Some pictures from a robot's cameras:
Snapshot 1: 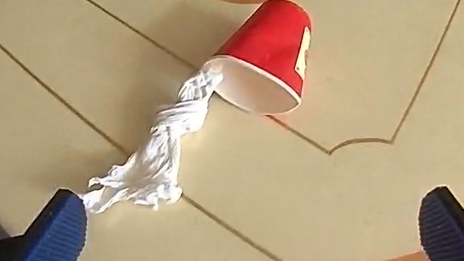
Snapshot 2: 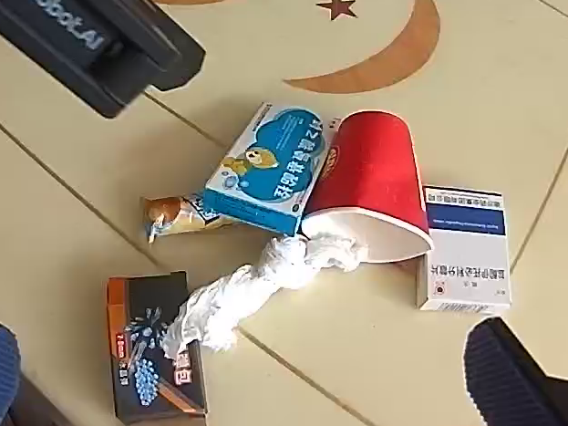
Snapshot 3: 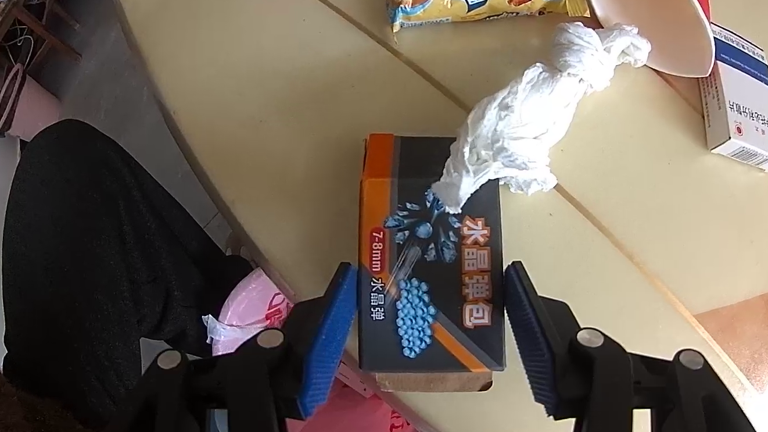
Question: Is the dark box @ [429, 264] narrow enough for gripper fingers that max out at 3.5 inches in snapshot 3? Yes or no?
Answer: yes

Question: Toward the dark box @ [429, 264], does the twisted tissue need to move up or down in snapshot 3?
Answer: down

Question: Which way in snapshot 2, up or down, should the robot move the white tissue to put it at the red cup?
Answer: up

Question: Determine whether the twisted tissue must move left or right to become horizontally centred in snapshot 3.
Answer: left

